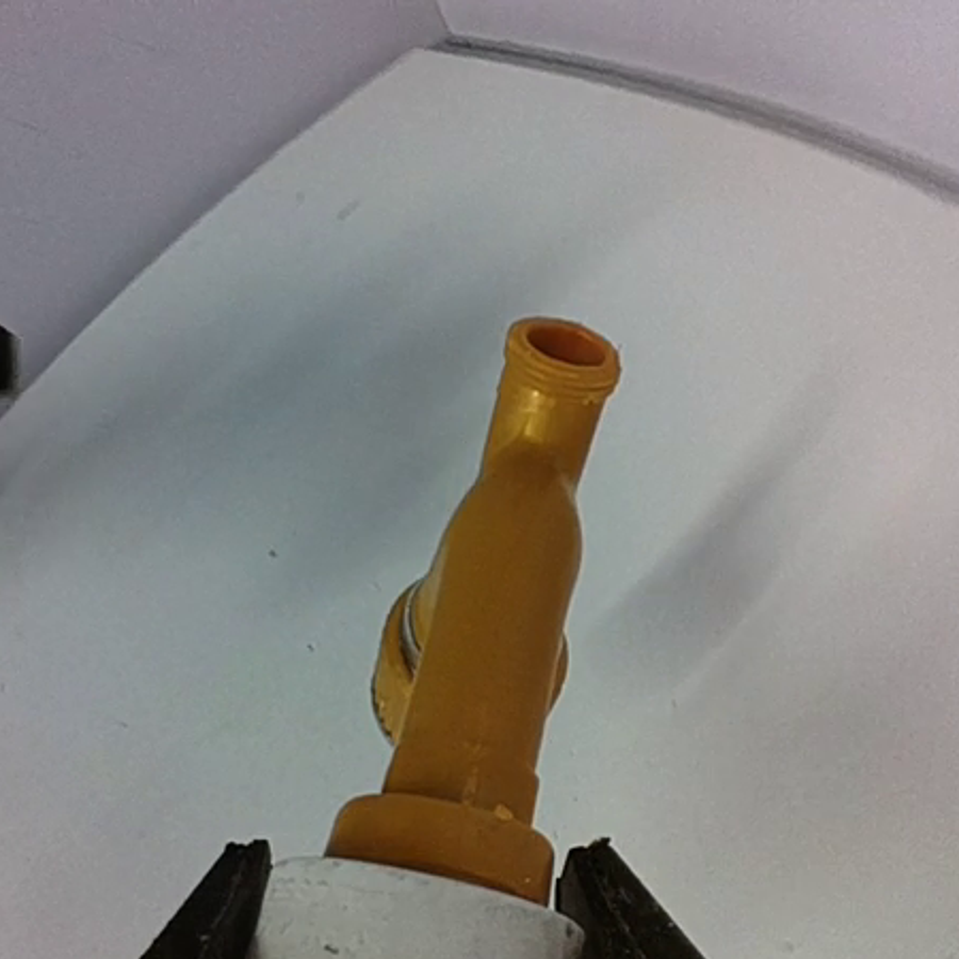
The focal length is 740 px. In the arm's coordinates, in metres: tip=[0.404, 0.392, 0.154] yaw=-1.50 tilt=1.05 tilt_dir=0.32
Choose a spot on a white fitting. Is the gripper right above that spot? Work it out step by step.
White fitting: at (363, 943)
Going straight down, the gripper lands at: (433, 879)
Offset right in the image ≈ 0.004 m
Offset up in the image ≈ -0.007 m
Image right, in the arm's axes = (cos(yaw), sin(yaw)) = (cos(-1.50), sin(-1.50)) = (0.071, -0.997)
Image up, in the arm's axes = (-sin(yaw), cos(yaw)) = (0.997, 0.071)
Move = offset right * image right + offset up * image up = 0.004 * (0.071, -0.997) + (-0.007) * (0.997, 0.071) = (-0.007, -0.004) m
New position = tip + move = (0.404, 0.392) + (-0.007, -0.004) = (0.397, 0.388) m
Distance to move = sqrt((-0.007)^2 + (-0.004)^2) = 0.008 m
Lined up (within 0.02 m)? 0.008 < 0.02, so yes
